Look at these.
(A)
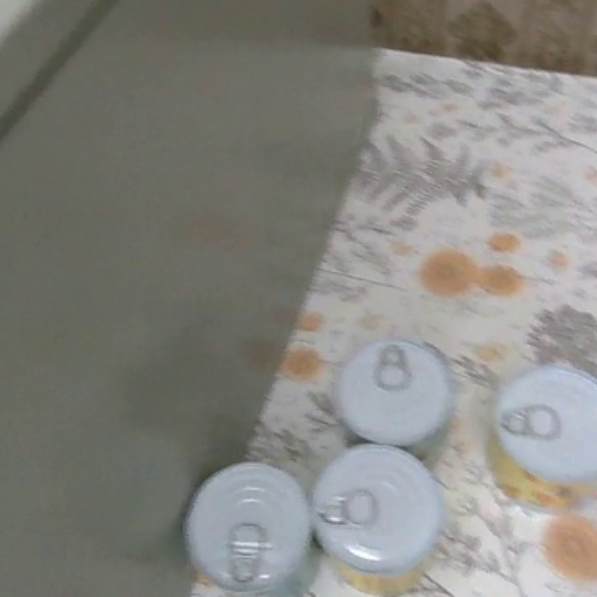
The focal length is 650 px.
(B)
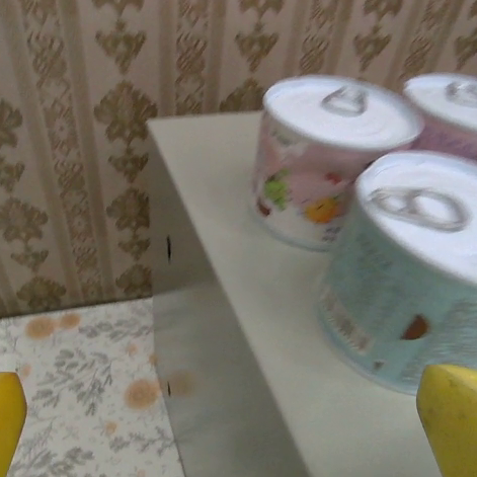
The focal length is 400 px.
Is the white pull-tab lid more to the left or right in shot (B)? Right.
